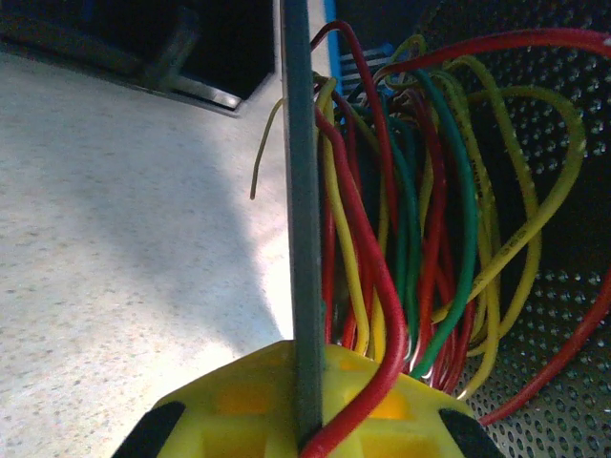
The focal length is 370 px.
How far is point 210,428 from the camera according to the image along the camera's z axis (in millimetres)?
58

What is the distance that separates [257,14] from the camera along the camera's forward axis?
1.245 ft

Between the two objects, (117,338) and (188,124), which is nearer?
(117,338)

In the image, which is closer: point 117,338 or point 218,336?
point 117,338

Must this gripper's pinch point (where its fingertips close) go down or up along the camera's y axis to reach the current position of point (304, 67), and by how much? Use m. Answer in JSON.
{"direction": "up", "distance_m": 0.060}

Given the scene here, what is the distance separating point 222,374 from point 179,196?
32.8 cm

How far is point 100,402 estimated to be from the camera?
30.7 cm

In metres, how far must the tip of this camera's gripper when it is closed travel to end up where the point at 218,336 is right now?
0.36

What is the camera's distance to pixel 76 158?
284 millimetres

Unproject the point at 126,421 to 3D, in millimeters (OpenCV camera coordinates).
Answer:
(-159, 172, 328)

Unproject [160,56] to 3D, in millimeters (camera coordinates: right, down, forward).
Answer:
(-110, -131, 281)

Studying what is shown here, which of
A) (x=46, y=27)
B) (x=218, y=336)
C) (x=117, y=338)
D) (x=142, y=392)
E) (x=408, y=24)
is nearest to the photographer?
(x=46, y=27)

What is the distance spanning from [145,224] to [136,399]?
0.16m

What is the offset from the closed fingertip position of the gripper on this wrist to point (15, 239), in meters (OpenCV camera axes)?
(-0.199, -0.026, 0.157)

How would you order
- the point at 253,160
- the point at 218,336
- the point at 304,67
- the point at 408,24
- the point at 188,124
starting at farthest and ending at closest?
the point at 408,24 → the point at 253,160 → the point at 218,336 → the point at 188,124 → the point at 304,67

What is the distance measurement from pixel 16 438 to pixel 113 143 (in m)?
0.23

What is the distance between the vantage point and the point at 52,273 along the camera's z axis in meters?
0.27

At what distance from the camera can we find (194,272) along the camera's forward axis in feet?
1.30

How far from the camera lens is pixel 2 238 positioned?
24.3 cm

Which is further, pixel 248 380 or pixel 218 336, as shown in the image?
pixel 218 336

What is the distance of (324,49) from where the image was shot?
65.6cm

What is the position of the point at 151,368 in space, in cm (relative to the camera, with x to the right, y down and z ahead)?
(-14.6, 13.3, 35.0)

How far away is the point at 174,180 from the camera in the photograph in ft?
1.21

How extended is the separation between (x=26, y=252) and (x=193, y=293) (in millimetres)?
167

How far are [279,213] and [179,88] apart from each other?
0.824 ft

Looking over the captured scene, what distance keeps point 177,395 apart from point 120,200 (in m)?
0.29

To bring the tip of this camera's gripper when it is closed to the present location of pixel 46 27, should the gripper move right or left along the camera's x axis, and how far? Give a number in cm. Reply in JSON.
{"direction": "left", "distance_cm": 15.8}
